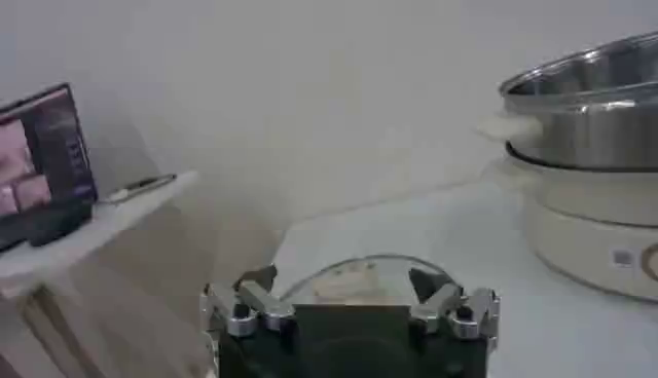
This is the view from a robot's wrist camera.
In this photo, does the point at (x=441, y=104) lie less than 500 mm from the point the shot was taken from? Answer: No
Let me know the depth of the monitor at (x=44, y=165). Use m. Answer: I'd estimate 0.738 m.
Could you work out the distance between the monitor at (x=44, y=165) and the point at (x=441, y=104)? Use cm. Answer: approx 86.0 cm
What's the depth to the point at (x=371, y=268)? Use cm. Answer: It's roughly 54.9 cm from the lens.
